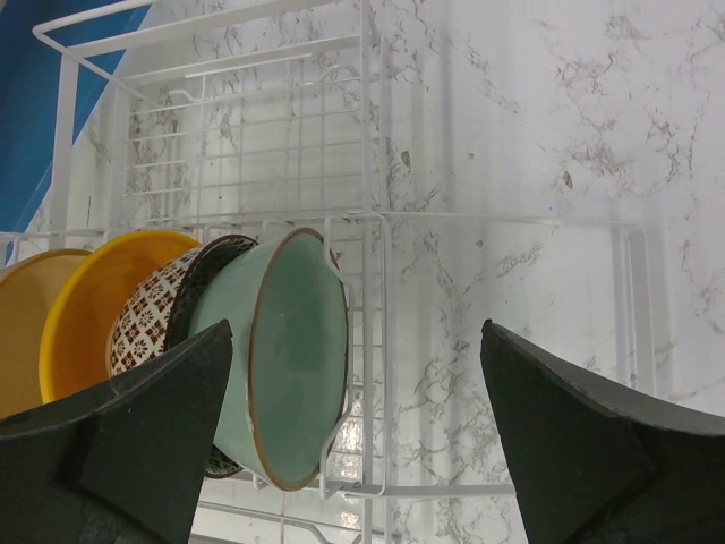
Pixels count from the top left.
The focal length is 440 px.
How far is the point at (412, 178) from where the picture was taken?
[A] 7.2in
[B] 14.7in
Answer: B
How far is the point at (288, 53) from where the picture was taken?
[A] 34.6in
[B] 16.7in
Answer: B
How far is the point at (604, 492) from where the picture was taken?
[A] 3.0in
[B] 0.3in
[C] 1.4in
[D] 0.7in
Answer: A
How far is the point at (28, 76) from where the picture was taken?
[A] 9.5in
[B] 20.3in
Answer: B
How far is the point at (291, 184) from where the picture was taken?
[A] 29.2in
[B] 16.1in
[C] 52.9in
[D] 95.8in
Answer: B
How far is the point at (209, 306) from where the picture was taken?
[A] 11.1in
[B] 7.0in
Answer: B
